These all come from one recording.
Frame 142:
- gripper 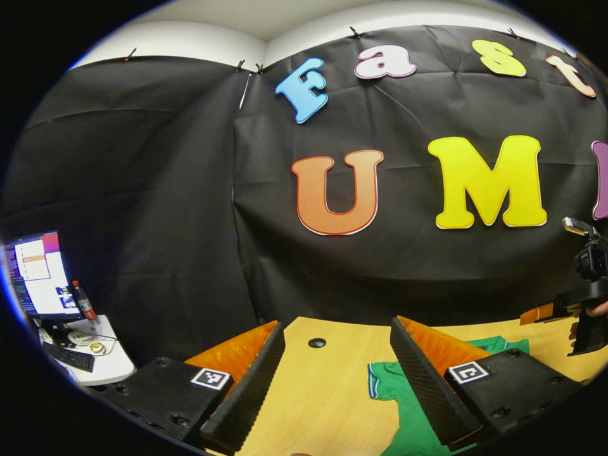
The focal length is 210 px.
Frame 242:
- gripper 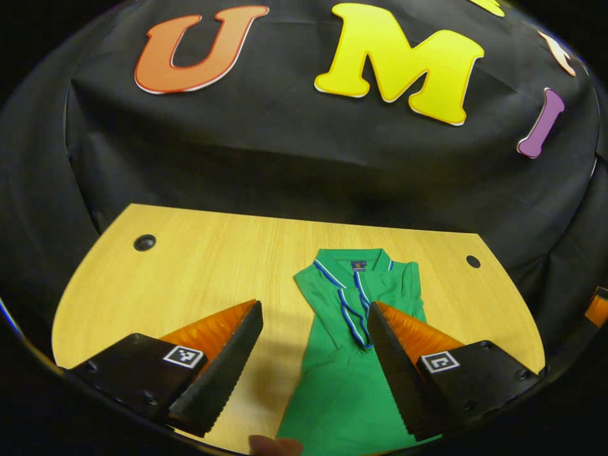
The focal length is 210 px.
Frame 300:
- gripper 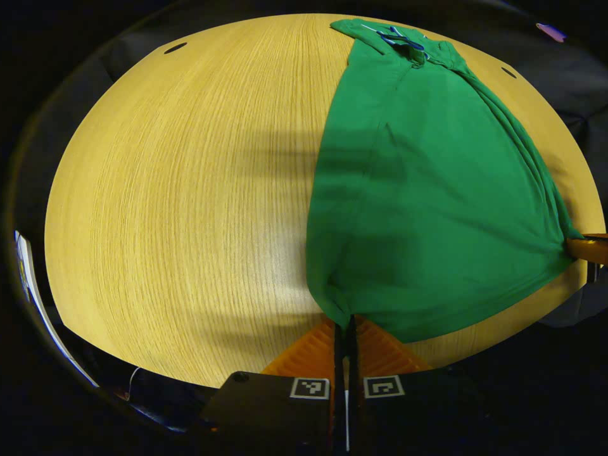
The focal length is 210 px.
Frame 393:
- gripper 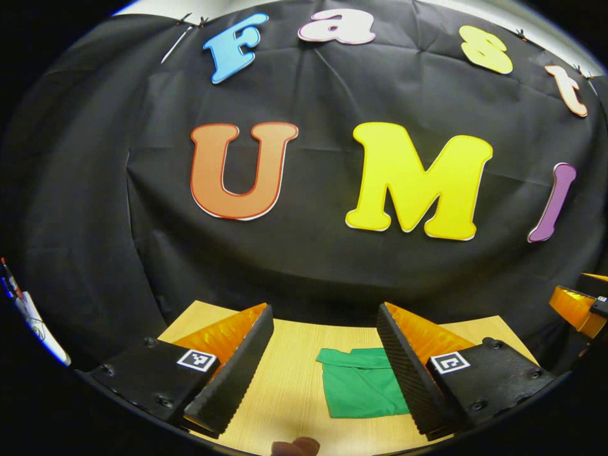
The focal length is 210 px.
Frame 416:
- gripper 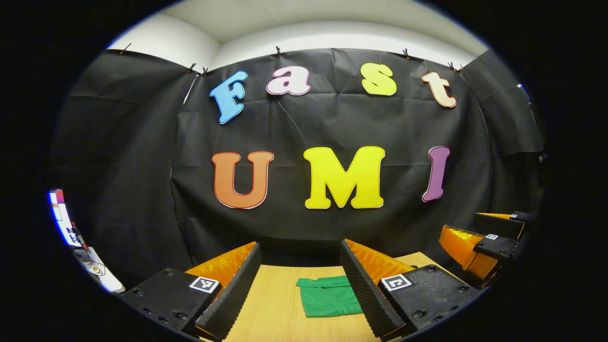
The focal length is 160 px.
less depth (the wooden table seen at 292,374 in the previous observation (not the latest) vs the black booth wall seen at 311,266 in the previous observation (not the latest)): The wooden table
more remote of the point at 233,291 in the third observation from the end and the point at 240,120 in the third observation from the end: The point at 240,120 in the third observation from the end
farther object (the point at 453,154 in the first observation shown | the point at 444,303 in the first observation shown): The point at 444,303 in the first observation shown
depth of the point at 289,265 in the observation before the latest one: 487 mm
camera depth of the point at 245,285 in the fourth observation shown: 539 mm
